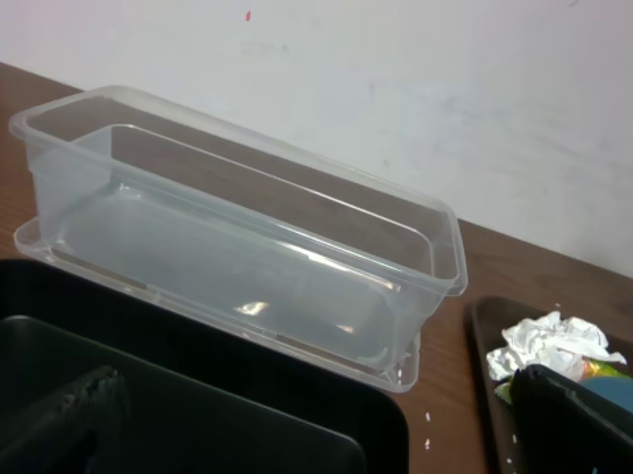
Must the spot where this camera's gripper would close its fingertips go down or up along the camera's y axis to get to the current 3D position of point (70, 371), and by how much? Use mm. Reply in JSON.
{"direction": "down", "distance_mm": 48}

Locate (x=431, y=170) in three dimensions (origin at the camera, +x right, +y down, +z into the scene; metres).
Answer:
(0.160, -0.092, 0.593)

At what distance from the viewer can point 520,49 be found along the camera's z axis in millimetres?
506

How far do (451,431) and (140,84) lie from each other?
568 mm

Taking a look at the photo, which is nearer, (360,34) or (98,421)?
(98,421)

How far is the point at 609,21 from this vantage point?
0.480 meters

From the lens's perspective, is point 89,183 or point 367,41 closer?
point 89,183

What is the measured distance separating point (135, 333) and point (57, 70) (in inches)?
20.13

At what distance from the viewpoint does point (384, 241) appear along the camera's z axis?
404 millimetres

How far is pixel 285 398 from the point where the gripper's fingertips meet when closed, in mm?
190

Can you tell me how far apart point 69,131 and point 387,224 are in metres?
0.277

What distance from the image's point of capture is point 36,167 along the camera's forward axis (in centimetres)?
31.3

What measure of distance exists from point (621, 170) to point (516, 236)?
0.155m

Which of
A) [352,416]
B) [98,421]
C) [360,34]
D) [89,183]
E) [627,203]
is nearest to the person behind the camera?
[98,421]

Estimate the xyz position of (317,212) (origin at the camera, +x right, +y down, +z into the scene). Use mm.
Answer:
(1, -23, 409)

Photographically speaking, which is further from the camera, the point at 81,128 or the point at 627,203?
the point at 627,203

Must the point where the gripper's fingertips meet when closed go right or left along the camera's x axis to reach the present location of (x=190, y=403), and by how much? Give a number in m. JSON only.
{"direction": "left", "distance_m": 0.077}

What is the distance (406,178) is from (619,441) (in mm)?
559

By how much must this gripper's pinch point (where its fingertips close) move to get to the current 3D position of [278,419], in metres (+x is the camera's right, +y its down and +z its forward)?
(-0.023, 0.082, 0.176)

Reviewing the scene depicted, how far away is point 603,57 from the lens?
1.633ft

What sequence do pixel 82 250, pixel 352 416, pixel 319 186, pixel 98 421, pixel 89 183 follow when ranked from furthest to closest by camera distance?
pixel 319 186
pixel 82 250
pixel 89 183
pixel 352 416
pixel 98 421

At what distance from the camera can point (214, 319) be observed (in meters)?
0.327

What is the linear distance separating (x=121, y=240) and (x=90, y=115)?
113 mm

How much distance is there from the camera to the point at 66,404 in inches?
3.05

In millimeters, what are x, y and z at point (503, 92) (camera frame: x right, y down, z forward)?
(233, -180, 532)

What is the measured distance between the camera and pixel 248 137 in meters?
0.394

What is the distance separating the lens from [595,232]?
60.4 centimetres
